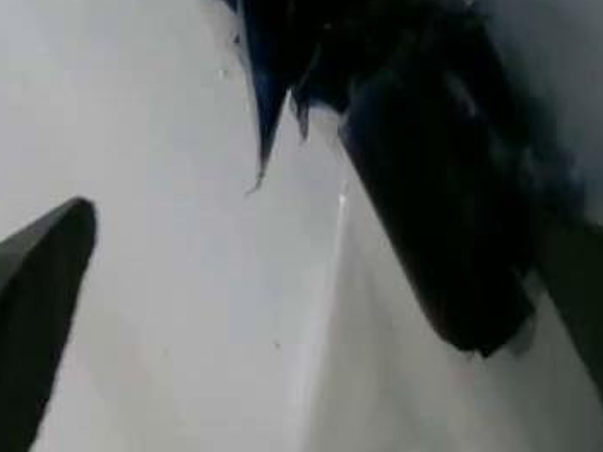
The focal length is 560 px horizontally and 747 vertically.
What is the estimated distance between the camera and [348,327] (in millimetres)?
180

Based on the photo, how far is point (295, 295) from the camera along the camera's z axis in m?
0.216

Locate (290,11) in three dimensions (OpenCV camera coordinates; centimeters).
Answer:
(-0.3, -3.5, 12.1)

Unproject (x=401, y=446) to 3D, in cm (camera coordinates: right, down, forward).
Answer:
(3.2, 5.3, 18.4)

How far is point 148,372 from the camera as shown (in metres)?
0.334

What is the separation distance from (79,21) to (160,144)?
5.4 centimetres

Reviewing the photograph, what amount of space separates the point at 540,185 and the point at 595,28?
0.026m

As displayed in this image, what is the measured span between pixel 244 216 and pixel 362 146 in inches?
4.11

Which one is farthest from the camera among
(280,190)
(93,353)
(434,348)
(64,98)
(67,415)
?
(67,415)

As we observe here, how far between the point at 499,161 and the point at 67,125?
0.225 metres

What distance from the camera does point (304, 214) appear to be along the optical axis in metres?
0.195

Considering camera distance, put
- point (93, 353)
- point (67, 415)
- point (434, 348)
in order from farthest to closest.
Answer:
point (67, 415)
point (93, 353)
point (434, 348)

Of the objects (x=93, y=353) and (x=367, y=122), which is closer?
(x=367, y=122)

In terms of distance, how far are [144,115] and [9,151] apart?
0.505 ft

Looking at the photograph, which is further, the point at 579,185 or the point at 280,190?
the point at 280,190

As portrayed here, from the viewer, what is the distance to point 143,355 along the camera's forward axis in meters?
0.330

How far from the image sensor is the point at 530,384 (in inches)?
5.29

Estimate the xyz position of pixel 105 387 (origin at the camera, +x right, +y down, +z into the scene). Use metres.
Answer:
(-0.144, 0.088, 0.395)

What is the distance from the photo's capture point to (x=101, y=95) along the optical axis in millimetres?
243

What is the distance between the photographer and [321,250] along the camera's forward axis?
0.645ft

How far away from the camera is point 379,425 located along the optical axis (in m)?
0.187
